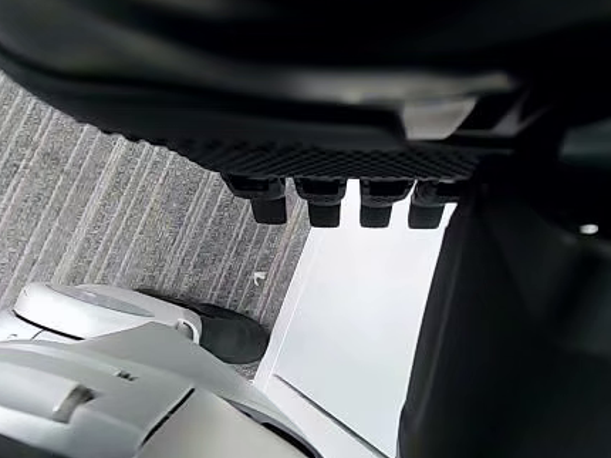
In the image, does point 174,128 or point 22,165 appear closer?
point 174,128

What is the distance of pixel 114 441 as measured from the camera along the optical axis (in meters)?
0.060

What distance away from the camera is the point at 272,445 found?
0.257 feet

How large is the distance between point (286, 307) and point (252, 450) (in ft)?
1.749

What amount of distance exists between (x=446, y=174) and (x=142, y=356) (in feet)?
0.295

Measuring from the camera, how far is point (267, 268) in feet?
2.078

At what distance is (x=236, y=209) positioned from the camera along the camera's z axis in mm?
636

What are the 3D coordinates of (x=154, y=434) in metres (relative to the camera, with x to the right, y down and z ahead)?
(-0.023, 0.031, 0.064)

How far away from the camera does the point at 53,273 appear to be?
573 millimetres

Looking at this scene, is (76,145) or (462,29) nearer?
(462,29)

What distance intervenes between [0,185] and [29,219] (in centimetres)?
5.2

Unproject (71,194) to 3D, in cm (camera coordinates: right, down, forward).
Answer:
(-30.0, -4.2, 59.1)

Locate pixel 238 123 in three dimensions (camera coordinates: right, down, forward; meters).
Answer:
(-0.009, -0.014, 0.062)

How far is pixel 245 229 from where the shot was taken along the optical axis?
63.4 cm

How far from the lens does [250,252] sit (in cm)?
63.1

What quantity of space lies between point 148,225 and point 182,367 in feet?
1.714

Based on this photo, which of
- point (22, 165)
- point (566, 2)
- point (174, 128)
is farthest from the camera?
point (22, 165)

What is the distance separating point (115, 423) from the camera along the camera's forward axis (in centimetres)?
6.4

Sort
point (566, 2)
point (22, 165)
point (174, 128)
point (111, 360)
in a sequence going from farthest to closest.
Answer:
point (22, 165), point (111, 360), point (174, 128), point (566, 2)

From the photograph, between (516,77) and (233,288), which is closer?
(516,77)

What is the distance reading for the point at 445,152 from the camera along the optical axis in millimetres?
62

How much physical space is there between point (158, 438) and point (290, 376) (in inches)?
17.07

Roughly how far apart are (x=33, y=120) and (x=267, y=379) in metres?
0.445
